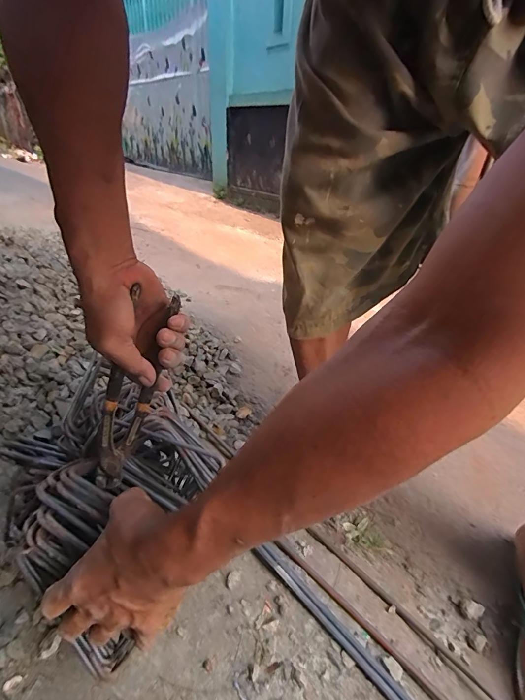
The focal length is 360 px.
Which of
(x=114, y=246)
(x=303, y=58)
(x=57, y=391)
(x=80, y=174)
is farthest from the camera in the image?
(x=57, y=391)

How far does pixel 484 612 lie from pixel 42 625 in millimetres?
572

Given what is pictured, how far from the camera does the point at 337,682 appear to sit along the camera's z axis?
406 millimetres

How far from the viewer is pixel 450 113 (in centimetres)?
34.0

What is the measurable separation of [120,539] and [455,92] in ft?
1.550

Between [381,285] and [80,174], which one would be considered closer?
[80,174]

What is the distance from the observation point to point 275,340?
0.974 meters

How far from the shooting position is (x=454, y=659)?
0.441 m

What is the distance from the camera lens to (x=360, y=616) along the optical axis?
1.515 feet

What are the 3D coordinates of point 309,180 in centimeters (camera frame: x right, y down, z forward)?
(5.0, -18.2, 38.6)

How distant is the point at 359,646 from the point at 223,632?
16.5cm

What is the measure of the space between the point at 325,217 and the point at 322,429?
0.287 meters

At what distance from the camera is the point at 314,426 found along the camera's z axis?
7.46 inches

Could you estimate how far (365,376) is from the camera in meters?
0.183

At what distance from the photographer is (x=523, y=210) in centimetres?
13.4

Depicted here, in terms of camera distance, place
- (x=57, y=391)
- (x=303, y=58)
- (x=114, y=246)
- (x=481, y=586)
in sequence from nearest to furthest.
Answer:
(x=114, y=246) → (x=303, y=58) → (x=481, y=586) → (x=57, y=391)

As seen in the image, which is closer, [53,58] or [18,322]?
[53,58]

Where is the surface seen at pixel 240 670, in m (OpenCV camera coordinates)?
(-0.025, 0.368, 0.412)

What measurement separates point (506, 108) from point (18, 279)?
2.930ft

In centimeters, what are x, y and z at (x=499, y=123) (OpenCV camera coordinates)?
(21.1, -20.2, 31.9)

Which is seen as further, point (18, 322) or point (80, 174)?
point (18, 322)

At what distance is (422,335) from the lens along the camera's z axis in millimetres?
167

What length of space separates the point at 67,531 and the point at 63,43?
0.385m
